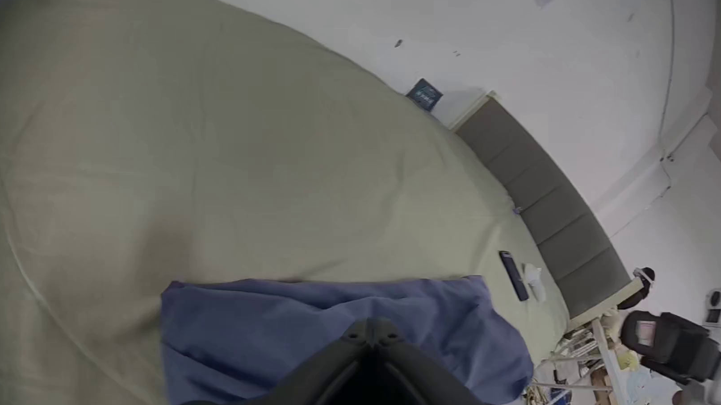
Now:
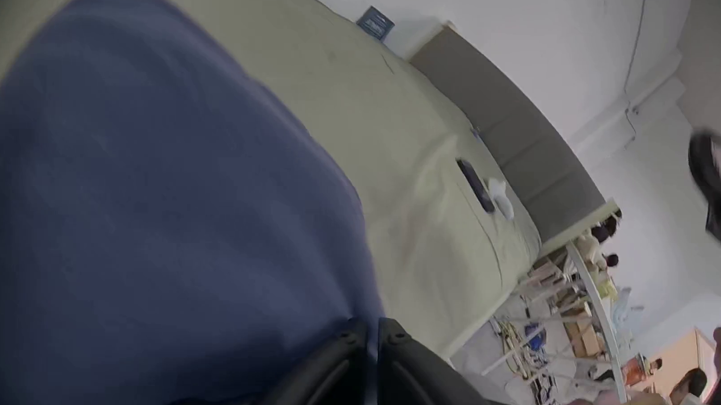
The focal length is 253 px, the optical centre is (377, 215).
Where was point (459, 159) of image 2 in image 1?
[500, 250]
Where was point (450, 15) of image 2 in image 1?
[493, 86]
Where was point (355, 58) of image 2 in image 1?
[415, 160]
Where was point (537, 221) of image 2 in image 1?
[567, 299]
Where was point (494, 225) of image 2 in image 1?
[527, 312]
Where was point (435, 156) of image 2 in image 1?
[481, 260]
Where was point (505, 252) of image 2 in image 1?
[532, 339]
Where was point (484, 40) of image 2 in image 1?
[525, 107]
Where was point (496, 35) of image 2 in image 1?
[537, 101]
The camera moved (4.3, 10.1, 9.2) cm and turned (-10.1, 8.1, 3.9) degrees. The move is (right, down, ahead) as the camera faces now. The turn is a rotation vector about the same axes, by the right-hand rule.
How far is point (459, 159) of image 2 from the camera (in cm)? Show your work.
In image 1: (500, 250)
Lens distortion: too large to triangulate
Depth by eye ≈ 59.9 cm
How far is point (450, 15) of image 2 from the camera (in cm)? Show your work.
In image 1: (493, 86)
Lens distortion: too large to triangulate
Depth by eye ≈ 107.5 cm
